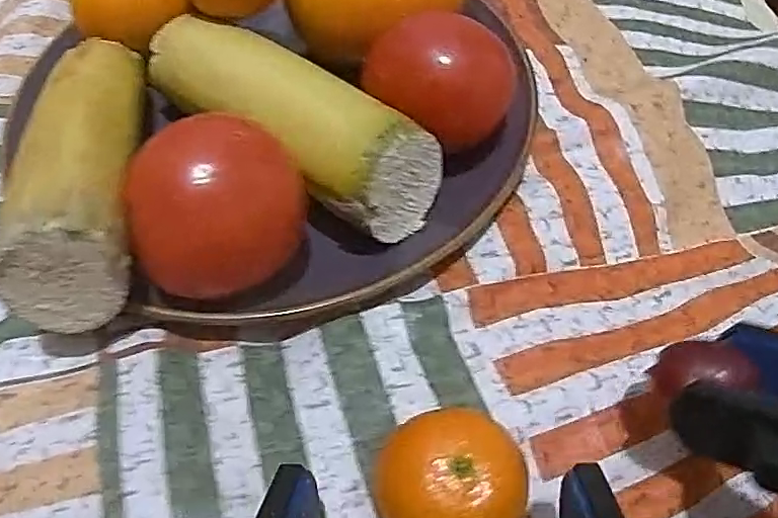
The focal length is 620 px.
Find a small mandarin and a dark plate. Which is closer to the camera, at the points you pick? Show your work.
Small mandarin: pixel (452, 482), depth: about 12.7 cm
Dark plate: pixel (484, 207), depth: about 18.5 cm
Depths: 12.7 < 18.5
Closer: small mandarin
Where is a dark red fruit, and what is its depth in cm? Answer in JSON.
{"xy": [705, 365], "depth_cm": 13.3}
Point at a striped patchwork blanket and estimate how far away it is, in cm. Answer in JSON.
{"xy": [36, 480], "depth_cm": 13.3}
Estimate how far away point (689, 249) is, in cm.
21.3
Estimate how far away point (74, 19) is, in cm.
18.5
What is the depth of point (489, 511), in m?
0.128
